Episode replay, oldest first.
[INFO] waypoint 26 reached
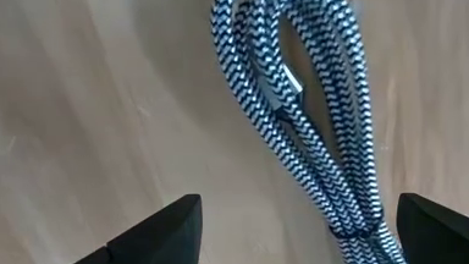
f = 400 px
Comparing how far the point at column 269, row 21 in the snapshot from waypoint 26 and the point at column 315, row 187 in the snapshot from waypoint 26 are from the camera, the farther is the point at column 315, row 187 in the snapshot from waypoint 26.
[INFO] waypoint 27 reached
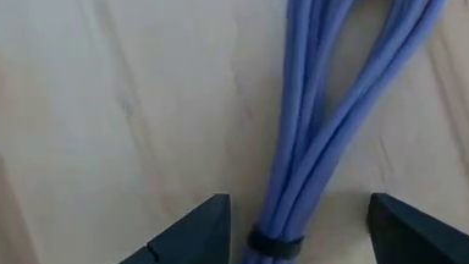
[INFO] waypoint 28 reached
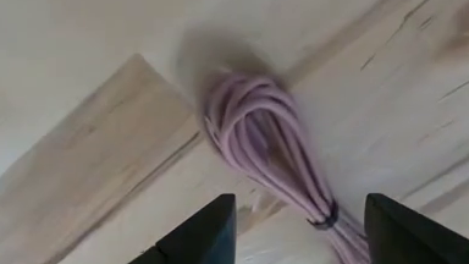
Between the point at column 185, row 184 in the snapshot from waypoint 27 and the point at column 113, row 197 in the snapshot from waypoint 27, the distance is 2.2 centimetres.
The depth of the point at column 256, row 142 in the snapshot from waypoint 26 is 13.0 centimetres.
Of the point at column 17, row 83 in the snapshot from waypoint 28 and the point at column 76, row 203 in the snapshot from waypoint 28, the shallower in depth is the point at column 17, row 83 in the snapshot from waypoint 28.
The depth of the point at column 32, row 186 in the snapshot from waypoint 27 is 12.2 centimetres.
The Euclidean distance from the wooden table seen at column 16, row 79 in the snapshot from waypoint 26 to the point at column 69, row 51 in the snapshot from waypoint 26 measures 1.8 centimetres.
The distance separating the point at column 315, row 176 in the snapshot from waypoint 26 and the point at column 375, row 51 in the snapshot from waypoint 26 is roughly 4.3 centimetres.
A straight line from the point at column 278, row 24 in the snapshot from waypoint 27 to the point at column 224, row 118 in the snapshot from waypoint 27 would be 3.0 centimetres long.
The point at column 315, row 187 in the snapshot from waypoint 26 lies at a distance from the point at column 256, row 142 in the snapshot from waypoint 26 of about 2.4 centimetres.
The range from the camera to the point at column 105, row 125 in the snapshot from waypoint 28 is 14.9 centimetres.
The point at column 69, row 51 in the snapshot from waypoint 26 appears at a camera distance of 11.5 centimetres.
